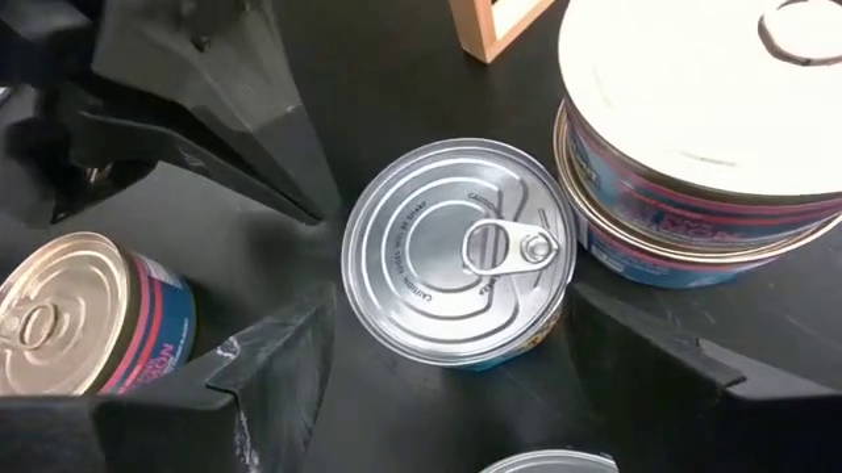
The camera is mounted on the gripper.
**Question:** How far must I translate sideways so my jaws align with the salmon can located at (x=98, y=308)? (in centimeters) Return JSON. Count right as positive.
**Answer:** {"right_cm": -15.0}

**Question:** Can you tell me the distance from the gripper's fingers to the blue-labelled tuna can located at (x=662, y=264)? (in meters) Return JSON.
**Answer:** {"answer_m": 0.071}

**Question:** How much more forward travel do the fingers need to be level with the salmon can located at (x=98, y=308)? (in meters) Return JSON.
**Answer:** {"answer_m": 0.062}

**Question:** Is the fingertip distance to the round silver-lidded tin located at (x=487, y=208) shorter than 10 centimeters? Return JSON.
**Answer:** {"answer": true}

